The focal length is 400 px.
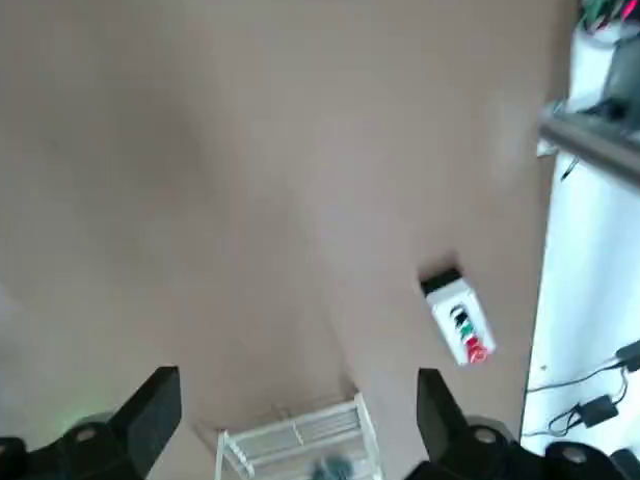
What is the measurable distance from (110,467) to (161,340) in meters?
0.65

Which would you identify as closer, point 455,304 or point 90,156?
point 90,156

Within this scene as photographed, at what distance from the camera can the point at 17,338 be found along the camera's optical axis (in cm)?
62.7

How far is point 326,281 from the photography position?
66.0cm

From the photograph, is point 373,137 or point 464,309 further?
point 464,309

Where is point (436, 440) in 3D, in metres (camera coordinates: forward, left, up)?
(0.112, -0.033, -0.056)

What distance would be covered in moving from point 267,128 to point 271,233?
0.512 feet

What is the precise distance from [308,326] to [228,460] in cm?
41.0

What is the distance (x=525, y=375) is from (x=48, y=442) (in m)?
0.97

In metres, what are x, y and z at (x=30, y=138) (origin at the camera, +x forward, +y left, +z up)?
(0.489, 0.352, 0.123)

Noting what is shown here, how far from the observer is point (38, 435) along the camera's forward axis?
2.424 ft

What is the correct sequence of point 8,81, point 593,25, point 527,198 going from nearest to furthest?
point 8,81
point 593,25
point 527,198

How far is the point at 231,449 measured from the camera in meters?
0.85

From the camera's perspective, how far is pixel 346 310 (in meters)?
0.70

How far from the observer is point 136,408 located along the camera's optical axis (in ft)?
0.36

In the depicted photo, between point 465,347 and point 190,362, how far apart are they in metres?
0.48

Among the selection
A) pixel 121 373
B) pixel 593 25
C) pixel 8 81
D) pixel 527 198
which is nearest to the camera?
pixel 8 81

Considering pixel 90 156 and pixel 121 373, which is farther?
pixel 121 373

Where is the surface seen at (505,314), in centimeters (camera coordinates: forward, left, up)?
(76.3, -35.4, -14.2)

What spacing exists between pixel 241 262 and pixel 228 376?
0.829 ft

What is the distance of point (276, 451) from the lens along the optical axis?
0.88 metres

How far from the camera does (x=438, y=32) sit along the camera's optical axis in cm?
49.5

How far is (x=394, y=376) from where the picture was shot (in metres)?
0.80
